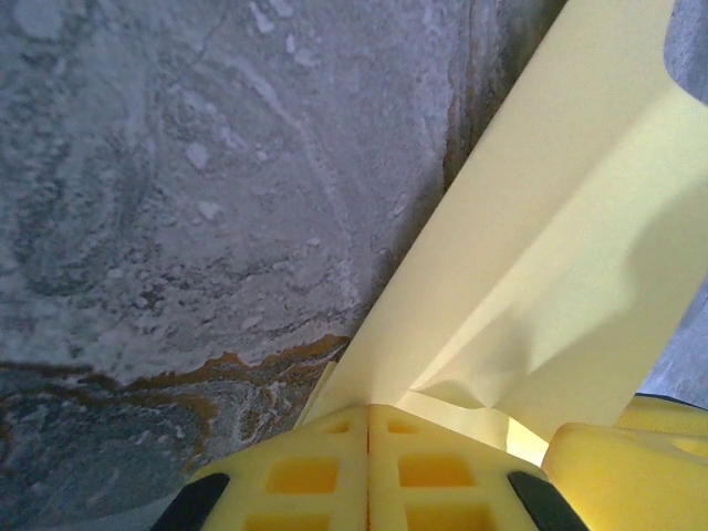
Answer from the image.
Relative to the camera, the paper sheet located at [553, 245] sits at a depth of 10.2 cm.
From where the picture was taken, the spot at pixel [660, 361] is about 27.3 cm away.
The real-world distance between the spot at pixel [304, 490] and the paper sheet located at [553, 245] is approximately 7.6 cm.
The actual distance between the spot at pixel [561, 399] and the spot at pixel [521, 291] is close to 3.9 cm.
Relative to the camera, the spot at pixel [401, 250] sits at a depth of 8.0 cm.
